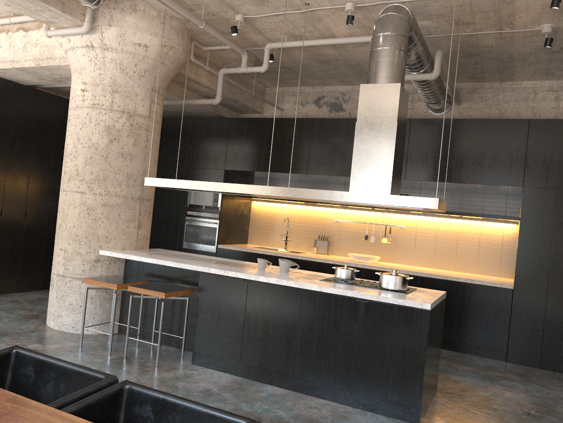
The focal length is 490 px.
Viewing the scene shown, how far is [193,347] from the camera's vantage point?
4720mm

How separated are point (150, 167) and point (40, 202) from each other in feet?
8.79

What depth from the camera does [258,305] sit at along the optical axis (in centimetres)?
444

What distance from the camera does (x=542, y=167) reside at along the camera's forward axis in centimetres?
596

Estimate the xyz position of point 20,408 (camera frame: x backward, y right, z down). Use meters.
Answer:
(-1.70, -0.91, 0.69)

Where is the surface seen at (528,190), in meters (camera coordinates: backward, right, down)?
(-6.01, 3.05, -0.26)

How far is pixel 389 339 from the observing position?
392 centimetres

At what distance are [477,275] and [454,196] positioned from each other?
3.92 feet

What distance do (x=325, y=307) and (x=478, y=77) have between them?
4.72m

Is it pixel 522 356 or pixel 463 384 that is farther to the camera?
pixel 522 356

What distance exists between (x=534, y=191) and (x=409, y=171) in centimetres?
154

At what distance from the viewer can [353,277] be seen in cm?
472

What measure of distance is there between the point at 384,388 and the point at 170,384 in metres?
1.78

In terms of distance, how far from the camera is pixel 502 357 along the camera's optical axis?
6.06 meters

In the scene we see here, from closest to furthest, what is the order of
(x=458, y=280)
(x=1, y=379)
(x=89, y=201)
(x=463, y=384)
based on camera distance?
(x=1, y=379) < (x=463, y=384) < (x=89, y=201) < (x=458, y=280)

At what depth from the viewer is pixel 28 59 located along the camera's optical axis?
19.6ft

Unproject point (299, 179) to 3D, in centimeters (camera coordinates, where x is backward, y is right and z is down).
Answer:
(-845, 31, -55)

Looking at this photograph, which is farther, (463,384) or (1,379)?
(463,384)

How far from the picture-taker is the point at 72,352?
472 cm

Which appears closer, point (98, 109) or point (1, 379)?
point (1, 379)

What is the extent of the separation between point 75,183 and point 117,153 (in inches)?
22.6

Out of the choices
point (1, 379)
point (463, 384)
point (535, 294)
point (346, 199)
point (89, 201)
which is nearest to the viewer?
point (1, 379)

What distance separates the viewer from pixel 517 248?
20.6 ft
